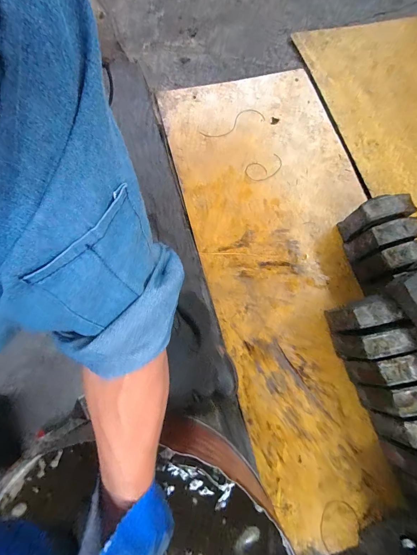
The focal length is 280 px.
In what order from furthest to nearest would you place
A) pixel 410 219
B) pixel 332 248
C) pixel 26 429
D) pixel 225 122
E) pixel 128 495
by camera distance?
1. pixel 225 122
2. pixel 332 248
3. pixel 410 219
4. pixel 26 429
5. pixel 128 495

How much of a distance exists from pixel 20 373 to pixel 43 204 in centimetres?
87.3

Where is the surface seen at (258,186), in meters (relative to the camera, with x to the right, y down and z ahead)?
(0.185, -0.355, 1.067)

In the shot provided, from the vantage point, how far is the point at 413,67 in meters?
1.222

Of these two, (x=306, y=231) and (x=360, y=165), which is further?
(x=360, y=165)

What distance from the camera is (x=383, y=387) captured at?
743 millimetres

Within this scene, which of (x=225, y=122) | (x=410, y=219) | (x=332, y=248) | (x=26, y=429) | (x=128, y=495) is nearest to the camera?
(x=128, y=495)

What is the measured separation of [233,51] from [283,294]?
3.672 ft

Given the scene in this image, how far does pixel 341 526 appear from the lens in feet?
2.616

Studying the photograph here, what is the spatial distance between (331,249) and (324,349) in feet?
1.165

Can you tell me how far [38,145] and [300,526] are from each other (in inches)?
40.82

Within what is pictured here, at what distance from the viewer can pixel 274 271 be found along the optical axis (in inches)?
38.27

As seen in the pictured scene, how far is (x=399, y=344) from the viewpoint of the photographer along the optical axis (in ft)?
2.475

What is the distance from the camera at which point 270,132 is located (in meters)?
1.147

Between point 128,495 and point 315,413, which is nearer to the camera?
point 128,495

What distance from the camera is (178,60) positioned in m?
1.193

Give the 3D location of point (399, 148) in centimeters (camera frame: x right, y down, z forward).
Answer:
(76.8, -52.8, 116.0)

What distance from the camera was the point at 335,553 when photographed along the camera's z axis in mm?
777

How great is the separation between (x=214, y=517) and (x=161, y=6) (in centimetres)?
200.5

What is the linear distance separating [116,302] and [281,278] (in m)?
0.828

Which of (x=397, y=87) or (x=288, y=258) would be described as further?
(x=397, y=87)

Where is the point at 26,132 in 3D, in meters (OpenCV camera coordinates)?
(-0.072, -0.057, 0.103)

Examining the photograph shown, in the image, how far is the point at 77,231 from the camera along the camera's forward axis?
0.144 m
